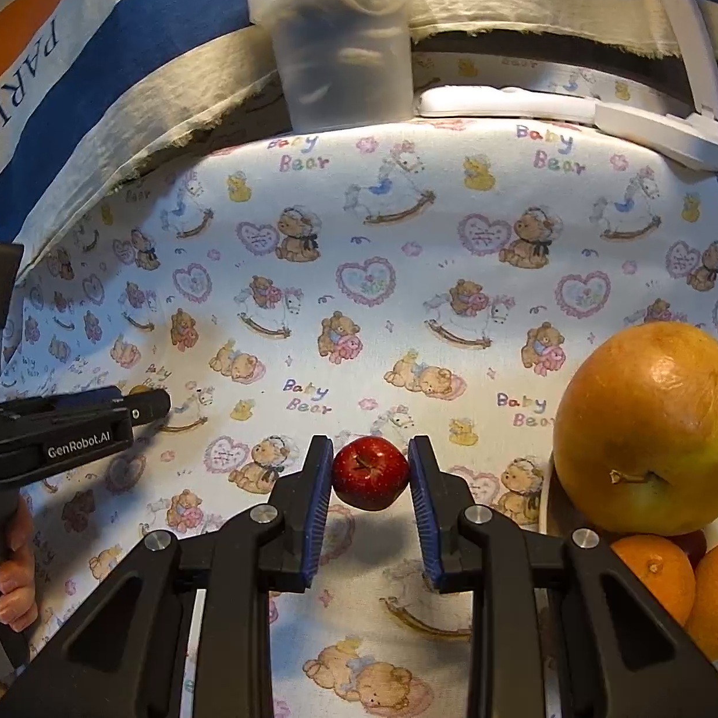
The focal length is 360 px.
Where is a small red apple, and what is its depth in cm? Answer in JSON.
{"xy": [370, 472], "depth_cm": 11.1}
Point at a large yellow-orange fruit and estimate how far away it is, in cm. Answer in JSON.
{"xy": [656, 427], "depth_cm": 7.7}
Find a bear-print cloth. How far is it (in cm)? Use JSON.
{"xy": [370, 311], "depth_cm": 22.3}
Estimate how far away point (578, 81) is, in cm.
18.0
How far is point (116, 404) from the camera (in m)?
0.147
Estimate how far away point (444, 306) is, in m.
0.210
